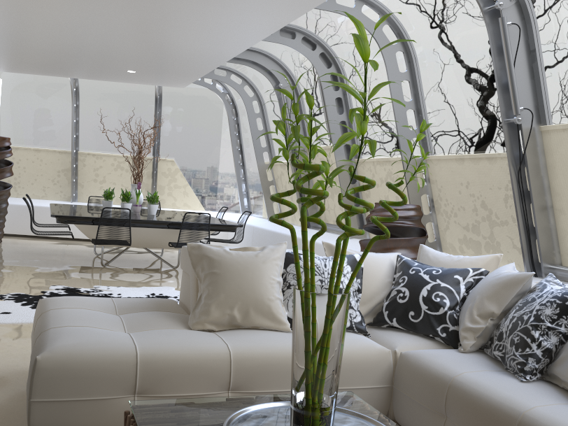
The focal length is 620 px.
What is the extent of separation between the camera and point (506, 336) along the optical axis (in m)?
3.12

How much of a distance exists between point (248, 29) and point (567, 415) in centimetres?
494

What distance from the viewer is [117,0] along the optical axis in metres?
5.62

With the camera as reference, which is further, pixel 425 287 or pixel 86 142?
pixel 86 142

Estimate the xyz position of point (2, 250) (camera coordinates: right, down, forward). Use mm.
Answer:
(-4392, 589, 9587)

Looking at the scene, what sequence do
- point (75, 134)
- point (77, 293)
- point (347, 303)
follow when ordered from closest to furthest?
point (347, 303) < point (77, 293) < point (75, 134)

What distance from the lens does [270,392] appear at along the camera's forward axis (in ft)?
10.3

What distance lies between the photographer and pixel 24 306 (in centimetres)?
577

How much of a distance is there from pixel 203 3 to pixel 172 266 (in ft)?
14.9

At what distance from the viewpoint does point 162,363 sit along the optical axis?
9.68 feet

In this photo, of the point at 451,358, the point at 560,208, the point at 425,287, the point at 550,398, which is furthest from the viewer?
the point at 560,208

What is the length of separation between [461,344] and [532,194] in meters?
1.88

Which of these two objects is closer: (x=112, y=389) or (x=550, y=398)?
(x=550, y=398)

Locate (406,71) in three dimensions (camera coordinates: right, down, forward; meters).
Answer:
(1.24, -1.43, 6.28)

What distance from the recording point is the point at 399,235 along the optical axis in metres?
5.88

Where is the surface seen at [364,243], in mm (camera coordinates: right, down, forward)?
(711, 266, 5542)

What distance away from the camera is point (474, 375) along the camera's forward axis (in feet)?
9.69

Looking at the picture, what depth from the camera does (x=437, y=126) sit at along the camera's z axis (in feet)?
20.3

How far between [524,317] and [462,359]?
376 millimetres

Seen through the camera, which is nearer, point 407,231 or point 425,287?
point 425,287

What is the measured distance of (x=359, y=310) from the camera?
3725mm

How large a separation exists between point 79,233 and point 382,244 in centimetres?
798

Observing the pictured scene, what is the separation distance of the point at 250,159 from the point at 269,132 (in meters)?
9.63
